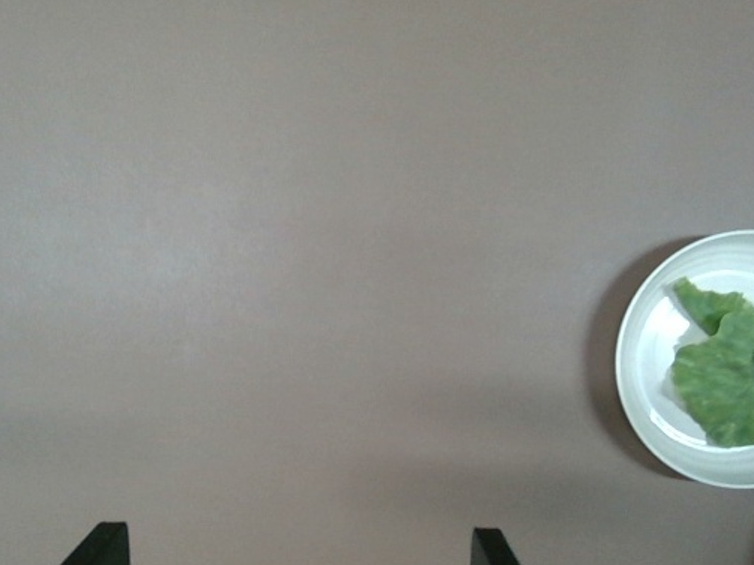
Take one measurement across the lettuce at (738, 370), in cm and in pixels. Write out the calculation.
Actual size ≈ 12.0 cm
Edges: (735, 446), (743, 293)
Size in the image = √((743 − 735)² + (446 − 293)²) = 153 px
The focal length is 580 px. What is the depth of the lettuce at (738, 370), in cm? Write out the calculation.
Distance from the camera = focal length × actual size ÷ size in the image = 580 × 12.0 ÷ 153 = 45.5 cm
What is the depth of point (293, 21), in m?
0.455
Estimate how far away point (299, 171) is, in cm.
45.9
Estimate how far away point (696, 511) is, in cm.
46.8
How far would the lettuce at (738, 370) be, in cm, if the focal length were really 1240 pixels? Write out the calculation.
Distance from the camera = focal length × actual size ÷ size in the image = 1240 × 12.0 ÷ 153 = 97.3 cm
